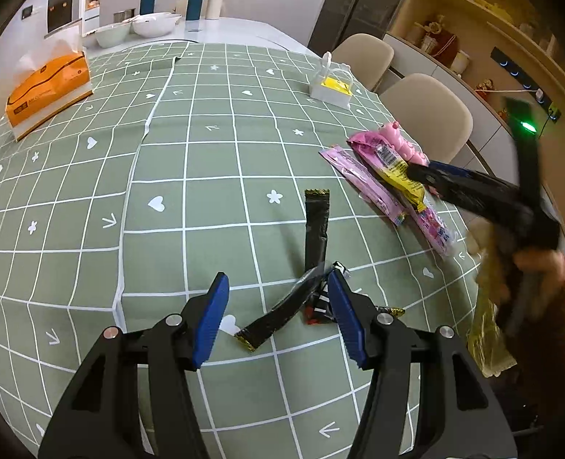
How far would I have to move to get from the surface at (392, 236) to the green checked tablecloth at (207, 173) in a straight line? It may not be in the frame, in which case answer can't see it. Around 7.3 inches, point to point.
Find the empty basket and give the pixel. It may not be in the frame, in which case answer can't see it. can't see it
